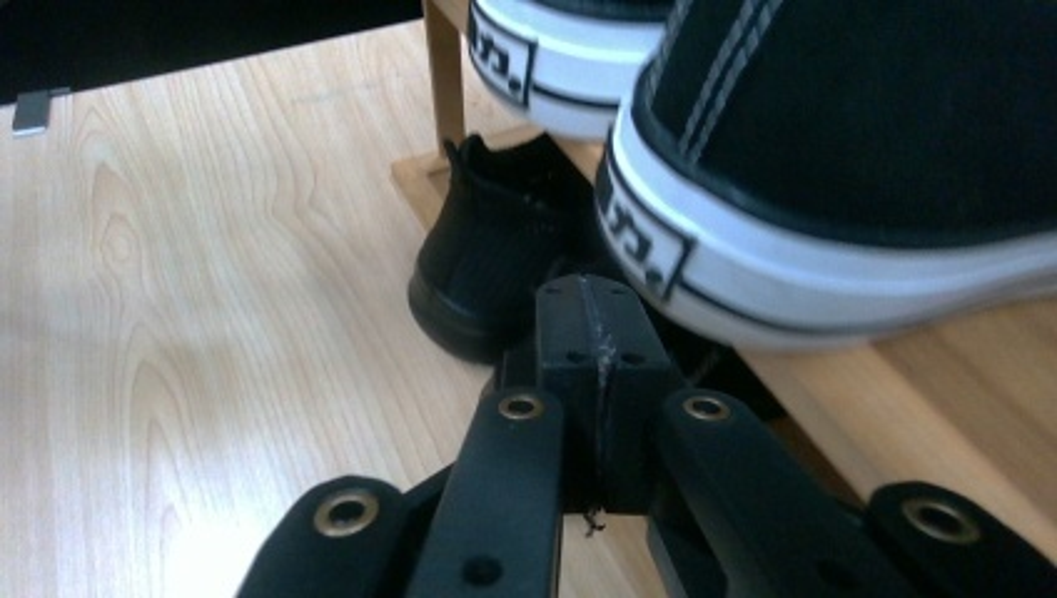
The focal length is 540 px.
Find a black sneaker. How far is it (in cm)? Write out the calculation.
Pixel: (504, 240)
Endpoints: (435, 228), (565, 263)
Size in the image = √((565 - 435)² + (263 - 228)²) = 135 px
True size ≈ 6.7 cm
Distance from the camera = focal length · true size / size in the image = 540 · 6.7 / 135 = 26.8 cm
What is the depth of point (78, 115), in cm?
41.5
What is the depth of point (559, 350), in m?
0.088
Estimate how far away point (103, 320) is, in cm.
31.6
